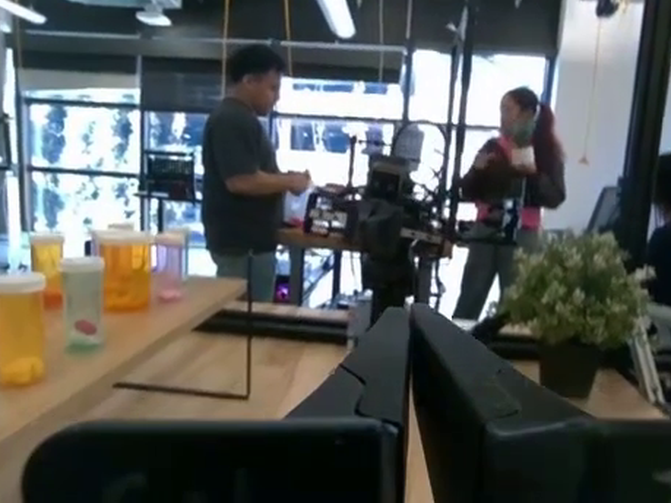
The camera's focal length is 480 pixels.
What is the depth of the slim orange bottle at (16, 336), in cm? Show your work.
True size ~ 6.4 cm
Endpoints: (16, 274), (16, 386)
Apparent size = 386 - 274 = 112 px
Depth = focal length * true size / apparent size = 480 * 6.4 / 112 = 27.4 cm
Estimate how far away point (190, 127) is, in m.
4.384
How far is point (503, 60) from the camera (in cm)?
423.5
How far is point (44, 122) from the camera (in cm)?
434.0
